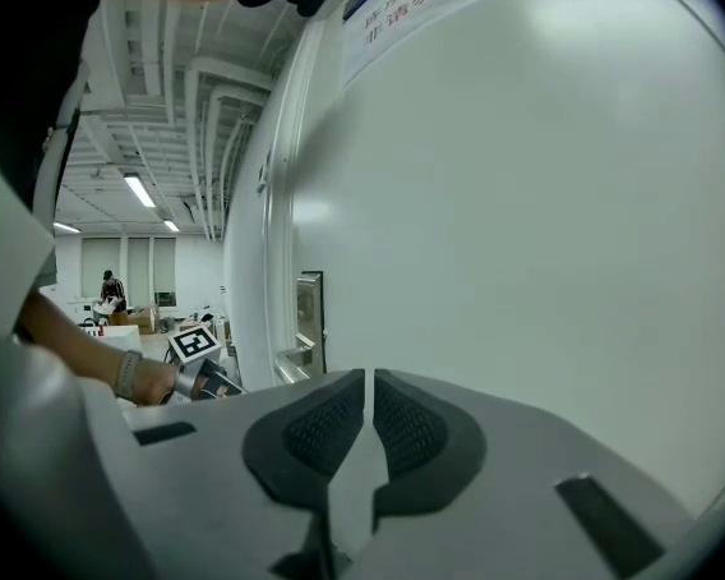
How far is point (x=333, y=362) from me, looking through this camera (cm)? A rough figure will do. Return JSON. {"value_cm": 26}
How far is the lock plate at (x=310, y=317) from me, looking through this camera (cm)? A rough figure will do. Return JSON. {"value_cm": 27}
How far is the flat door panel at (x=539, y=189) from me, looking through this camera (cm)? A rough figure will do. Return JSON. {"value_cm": 7}
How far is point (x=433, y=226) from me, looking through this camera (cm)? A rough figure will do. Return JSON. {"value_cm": 13}
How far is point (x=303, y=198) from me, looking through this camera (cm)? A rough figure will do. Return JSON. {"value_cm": 31}
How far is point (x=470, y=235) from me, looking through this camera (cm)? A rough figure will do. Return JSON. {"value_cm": 11}
